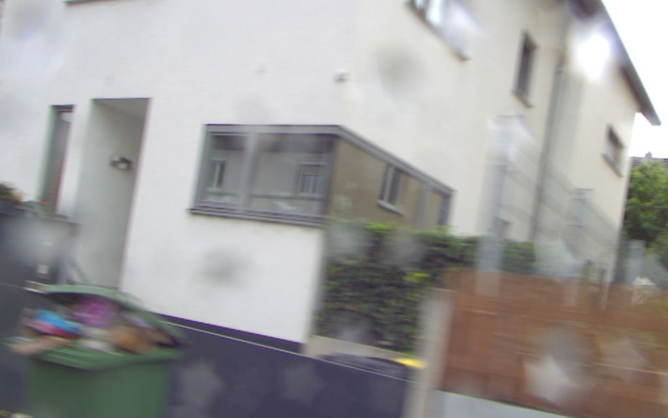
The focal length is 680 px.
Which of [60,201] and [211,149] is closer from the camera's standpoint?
[211,149]

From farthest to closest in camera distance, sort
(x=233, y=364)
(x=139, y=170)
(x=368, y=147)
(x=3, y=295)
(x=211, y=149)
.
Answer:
1. (x=139, y=170)
2. (x=211, y=149)
3. (x=368, y=147)
4. (x=3, y=295)
5. (x=233, y=364)

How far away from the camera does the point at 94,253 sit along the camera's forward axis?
9.41 m

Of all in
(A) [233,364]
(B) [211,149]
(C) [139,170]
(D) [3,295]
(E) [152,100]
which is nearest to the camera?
(A) [233,364]

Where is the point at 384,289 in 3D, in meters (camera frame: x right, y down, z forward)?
(0.48, 0.73, 6.29)

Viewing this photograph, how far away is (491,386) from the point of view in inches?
135

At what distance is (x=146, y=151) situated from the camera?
8.50m

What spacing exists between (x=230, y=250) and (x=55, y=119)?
3.94 m

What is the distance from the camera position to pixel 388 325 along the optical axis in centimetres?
622

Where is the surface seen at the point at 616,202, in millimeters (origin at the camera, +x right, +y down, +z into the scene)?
(6112, -141, 14375)

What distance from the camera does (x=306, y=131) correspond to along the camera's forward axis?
713 cm

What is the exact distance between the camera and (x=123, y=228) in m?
9.75

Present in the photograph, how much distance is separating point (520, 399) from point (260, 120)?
4903mm

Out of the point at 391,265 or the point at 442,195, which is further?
the point at 442,195

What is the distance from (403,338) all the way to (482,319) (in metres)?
2.61

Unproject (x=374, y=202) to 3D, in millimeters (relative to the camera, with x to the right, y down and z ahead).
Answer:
(1001, -125, 16571)

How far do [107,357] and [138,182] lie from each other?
23.2 ft

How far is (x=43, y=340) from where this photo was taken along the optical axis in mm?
3411

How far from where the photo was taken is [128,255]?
8361mm

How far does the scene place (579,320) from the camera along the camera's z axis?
328 centimetres

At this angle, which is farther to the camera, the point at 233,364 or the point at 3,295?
the point at 3,295

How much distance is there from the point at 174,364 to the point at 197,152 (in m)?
4.77

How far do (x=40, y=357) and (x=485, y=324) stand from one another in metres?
2.25
